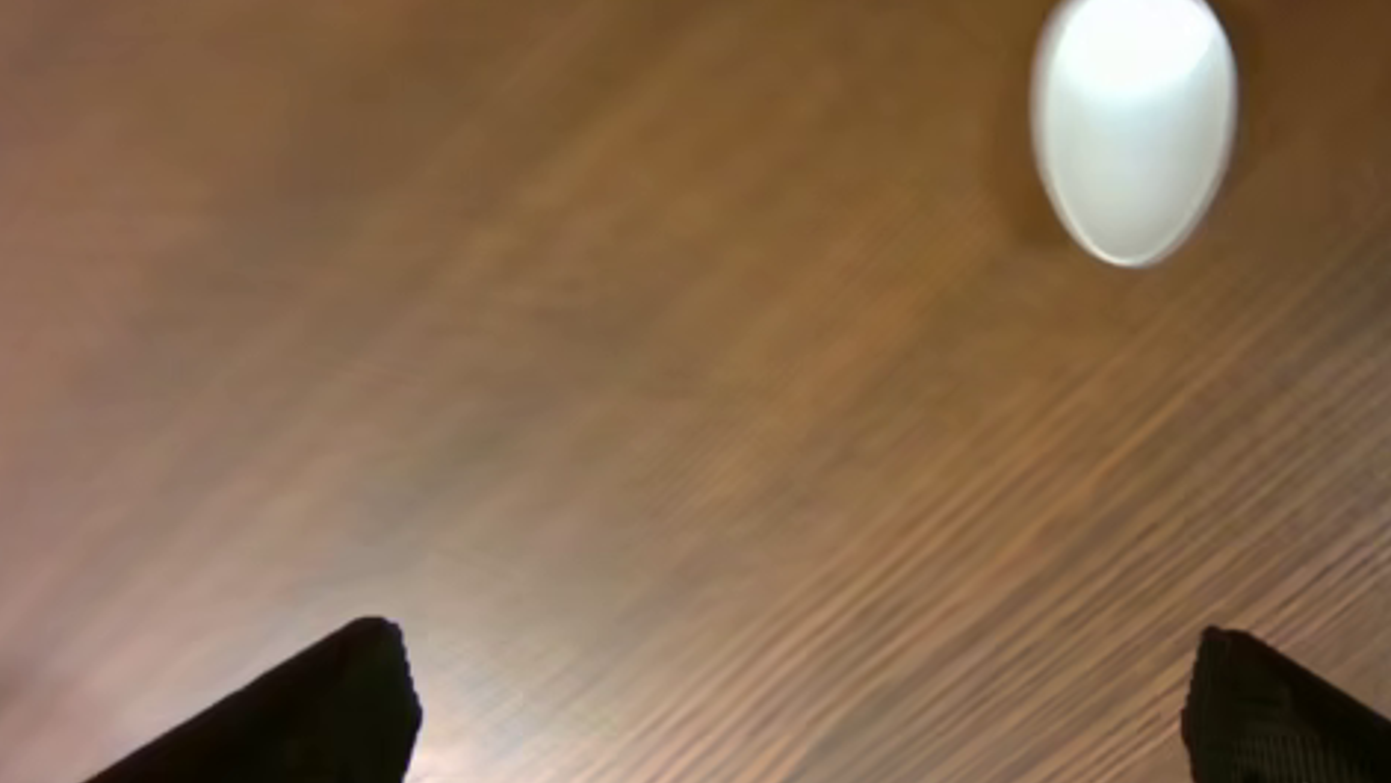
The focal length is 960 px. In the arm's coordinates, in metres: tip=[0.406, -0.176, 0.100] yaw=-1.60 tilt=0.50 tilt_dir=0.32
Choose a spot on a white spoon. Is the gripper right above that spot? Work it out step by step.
White spoon: at (1138, 84)
Where the gripper would land: (898, 504)
Gap right in the image ≈ 0.048 m
Gap up in the image ≈ 0.086 m
Image right, in the arm's axes = (cos(yaw), sin(yaw)) = (cos(-1.60), sin(-1.60)) = (-0.029, -1.000)
Image up, in the arm's axes = (-sin(yaw), cos(yaw)) = (1.000, -0.029)
Move = gap right * image right + gap up * image up = 0.048 * (-0.029, -1.000) + 0.086 * (1.000, -0.029) = (0.085, -0.050) m
Goal = tip + move = (0.406, -0.176) + (0.085, -0.050) = (0.491, -0.226) m
Length of the move = sqrt(0.085^2 + (-0.050)^2) = 0.099 m
Lined up (within 0.02 m)? 0.099 >= 0.02, so no
